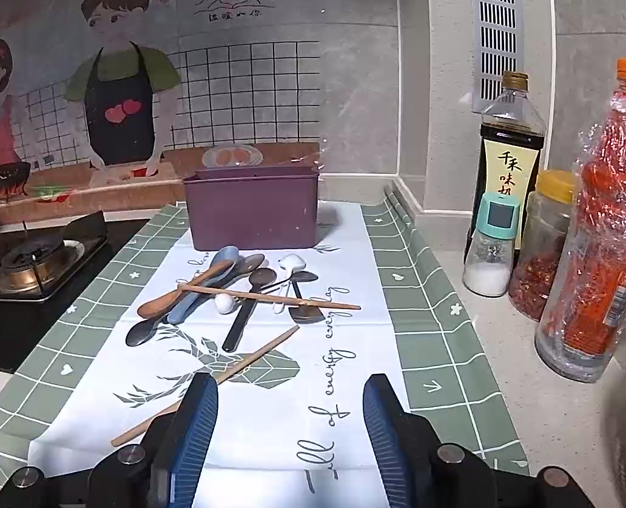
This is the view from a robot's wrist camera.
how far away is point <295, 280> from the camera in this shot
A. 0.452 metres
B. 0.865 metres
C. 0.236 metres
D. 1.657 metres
A

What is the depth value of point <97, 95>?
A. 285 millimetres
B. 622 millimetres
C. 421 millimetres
B

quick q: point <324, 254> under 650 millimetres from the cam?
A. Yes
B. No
A

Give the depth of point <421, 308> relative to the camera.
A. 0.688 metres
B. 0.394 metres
B

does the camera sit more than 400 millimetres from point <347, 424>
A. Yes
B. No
B

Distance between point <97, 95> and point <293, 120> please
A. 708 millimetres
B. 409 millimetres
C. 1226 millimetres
B

